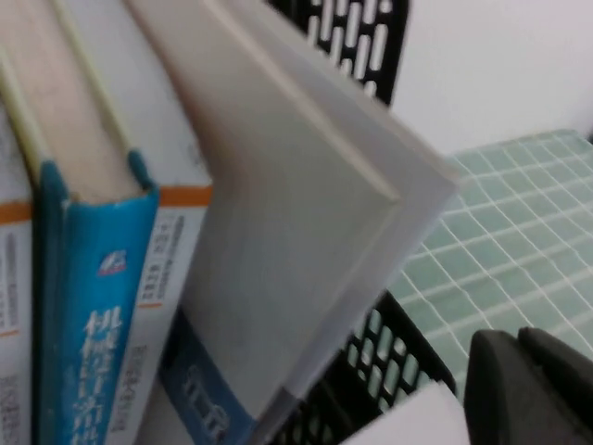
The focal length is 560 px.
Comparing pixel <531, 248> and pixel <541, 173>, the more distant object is pixel <541, 173>.
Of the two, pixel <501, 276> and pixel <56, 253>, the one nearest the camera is pixel <56, 253>.
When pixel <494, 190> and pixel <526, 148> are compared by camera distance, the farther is pixel <526, 148>.
